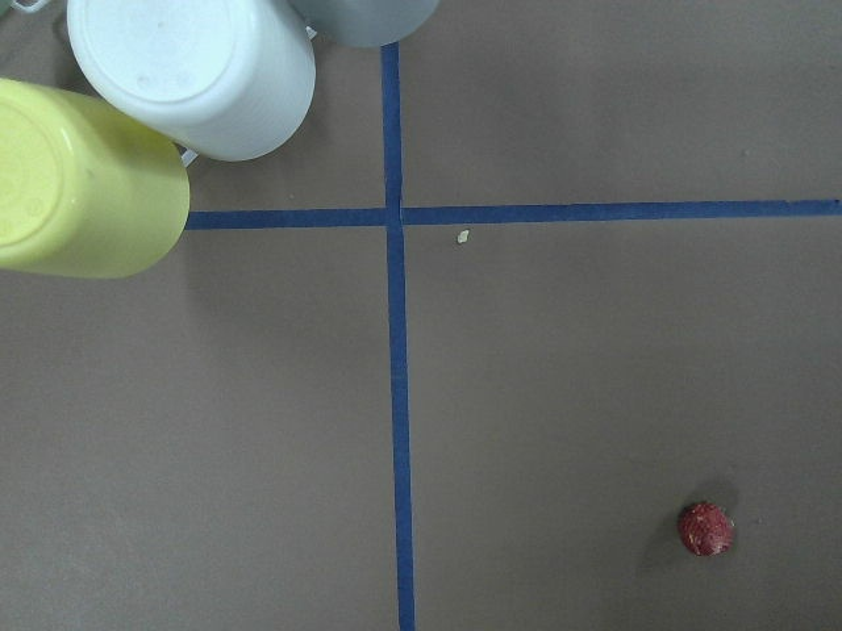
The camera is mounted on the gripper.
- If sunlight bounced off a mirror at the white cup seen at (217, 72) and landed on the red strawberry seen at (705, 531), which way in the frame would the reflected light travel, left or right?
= right
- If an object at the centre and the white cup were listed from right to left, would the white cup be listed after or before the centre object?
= after
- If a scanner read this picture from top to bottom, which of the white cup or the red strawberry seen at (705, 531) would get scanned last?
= the red strawberry
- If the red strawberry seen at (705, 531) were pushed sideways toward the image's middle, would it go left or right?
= left
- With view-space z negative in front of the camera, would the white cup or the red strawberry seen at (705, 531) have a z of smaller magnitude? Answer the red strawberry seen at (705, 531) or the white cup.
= the white cup
